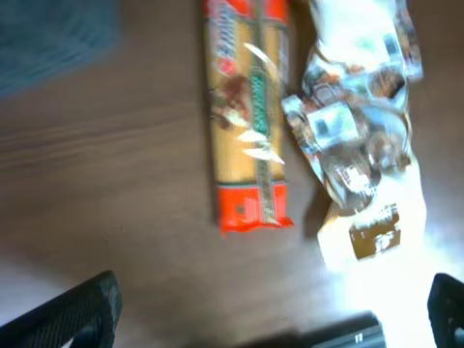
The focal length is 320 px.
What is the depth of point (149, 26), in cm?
35.8
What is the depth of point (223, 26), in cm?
33.1
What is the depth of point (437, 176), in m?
0.43
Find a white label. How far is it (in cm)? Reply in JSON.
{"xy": [331, 120], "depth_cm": 37.2}
